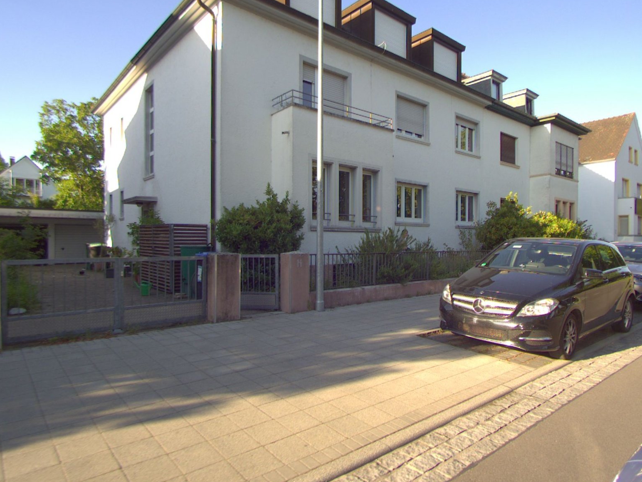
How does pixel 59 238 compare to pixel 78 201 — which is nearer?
pixel 59 238

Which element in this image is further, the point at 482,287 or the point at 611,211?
the point at 611,211

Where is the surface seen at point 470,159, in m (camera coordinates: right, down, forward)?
(6.45, -3.36, 17.71)

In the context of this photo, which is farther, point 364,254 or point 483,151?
point 483,151

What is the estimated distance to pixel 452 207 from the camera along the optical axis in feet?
55.3

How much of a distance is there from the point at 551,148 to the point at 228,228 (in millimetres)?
18466

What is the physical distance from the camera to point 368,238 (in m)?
10.7

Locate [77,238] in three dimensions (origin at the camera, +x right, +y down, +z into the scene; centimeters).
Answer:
(-1390, -14, 2359)

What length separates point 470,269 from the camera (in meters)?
6.57

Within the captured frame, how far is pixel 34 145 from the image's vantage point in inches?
1279

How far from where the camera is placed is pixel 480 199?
18.3m

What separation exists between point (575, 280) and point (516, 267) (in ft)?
2.68

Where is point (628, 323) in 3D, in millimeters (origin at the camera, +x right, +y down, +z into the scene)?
(5308, 1367, 7117)

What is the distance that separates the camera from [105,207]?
19710mm

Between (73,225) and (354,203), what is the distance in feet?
61.9

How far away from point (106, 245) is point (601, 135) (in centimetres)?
3700

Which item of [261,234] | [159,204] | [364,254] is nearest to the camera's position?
[261,234]

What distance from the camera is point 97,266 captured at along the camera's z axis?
17.9 metres

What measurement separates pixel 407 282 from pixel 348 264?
155cm

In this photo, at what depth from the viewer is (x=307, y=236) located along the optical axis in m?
10.8

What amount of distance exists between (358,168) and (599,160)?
28.5 metres

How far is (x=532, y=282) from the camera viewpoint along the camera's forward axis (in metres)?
5.57

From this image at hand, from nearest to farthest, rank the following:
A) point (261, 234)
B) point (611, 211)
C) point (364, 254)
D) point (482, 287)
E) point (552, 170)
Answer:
point (482, 287) < point (261, 234) < point (364, 254) < point (552, 170) < point (611, 211)
